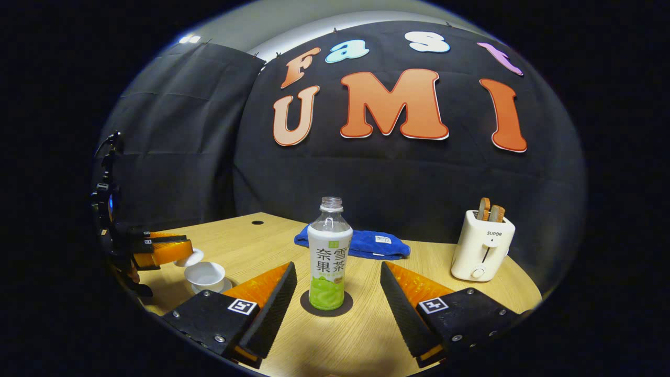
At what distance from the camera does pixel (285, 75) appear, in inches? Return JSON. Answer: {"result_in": 25.9}
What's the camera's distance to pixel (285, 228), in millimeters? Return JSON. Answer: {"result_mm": 588}
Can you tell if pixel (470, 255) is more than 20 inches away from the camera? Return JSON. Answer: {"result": false}
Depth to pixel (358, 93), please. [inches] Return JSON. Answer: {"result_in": 18.9}
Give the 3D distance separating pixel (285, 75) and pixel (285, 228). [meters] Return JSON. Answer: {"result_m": 0.875}
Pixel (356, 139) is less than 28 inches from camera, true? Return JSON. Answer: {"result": true}
